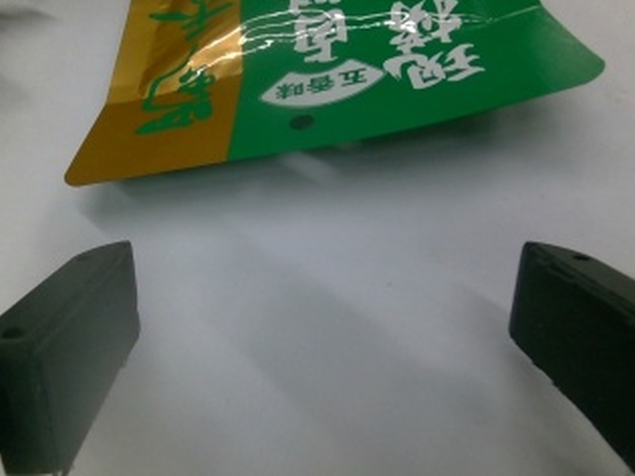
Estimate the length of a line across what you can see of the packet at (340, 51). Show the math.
Physical size ≈ 16.1 cm
Opposite edges: (111, 88), (551, 18)
Size in the image = √((551 - 111)² + (88 - 18)²) = 446 px
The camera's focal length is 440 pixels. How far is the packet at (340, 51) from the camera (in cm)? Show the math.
Depth = focal length × physical size / size in the image = 440 × 16.1 / 446 = 15.9 cm
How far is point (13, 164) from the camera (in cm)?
18.2
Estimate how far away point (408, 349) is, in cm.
11.1
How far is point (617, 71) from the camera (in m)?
0.140
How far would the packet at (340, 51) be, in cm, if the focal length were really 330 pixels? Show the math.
Depth = focal length × physical size / size in the image = 330 × 16.1 / 446 = 11.9 cm
